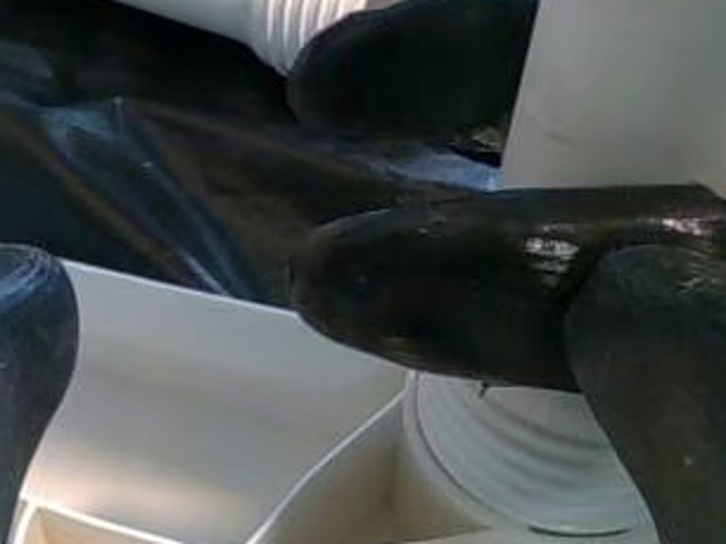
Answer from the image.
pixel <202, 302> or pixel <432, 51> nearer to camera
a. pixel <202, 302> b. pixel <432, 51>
b
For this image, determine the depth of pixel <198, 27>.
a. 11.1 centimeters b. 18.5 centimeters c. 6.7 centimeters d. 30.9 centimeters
d
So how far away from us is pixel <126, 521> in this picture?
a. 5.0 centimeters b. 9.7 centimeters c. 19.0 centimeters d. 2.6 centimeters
c
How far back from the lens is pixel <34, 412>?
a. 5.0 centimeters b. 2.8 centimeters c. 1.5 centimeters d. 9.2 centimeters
d
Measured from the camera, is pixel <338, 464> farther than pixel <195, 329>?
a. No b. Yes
a
